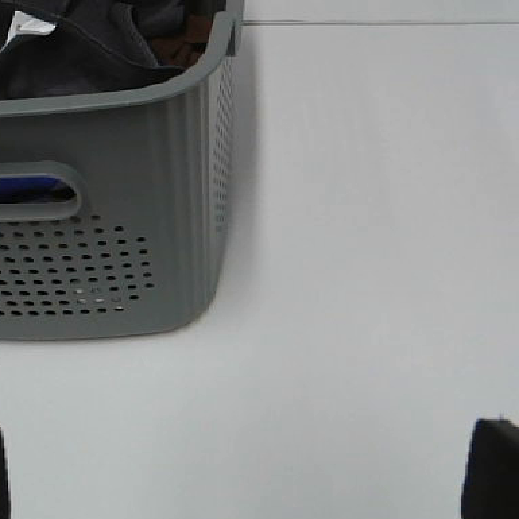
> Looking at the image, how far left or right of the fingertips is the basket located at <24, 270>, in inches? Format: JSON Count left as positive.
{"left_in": 4.4}
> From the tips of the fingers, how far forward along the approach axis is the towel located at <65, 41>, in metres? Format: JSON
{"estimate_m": 0.357}
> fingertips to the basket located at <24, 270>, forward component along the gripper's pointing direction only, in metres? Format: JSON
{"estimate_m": 0.249}
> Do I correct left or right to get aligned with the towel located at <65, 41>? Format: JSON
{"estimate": "left"}
